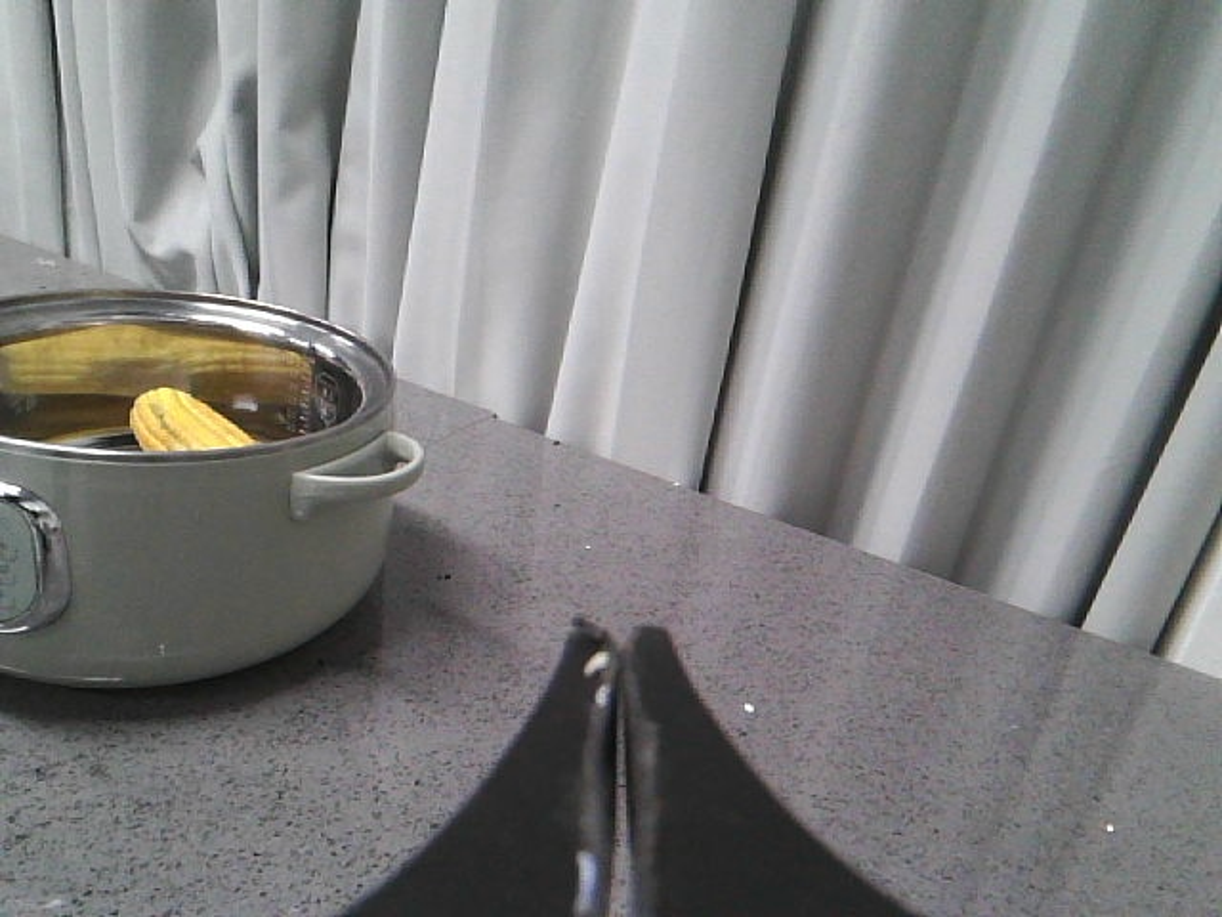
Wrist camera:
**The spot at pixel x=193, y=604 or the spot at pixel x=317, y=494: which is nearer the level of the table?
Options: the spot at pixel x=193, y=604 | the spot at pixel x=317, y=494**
the spot at pixel x=193, y=604

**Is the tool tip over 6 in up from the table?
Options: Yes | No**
Yes

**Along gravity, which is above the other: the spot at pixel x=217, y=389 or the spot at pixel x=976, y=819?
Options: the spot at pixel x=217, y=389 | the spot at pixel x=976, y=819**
the spot at pixel x=217, y=389

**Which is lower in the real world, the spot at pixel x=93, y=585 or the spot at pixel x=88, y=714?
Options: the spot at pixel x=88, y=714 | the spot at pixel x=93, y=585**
the spot at pixel x=88, y=714

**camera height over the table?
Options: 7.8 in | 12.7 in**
12.7 in

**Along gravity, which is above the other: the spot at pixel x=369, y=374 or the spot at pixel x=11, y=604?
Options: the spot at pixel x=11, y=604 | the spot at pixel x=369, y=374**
the spot at pixel x=369, y=374

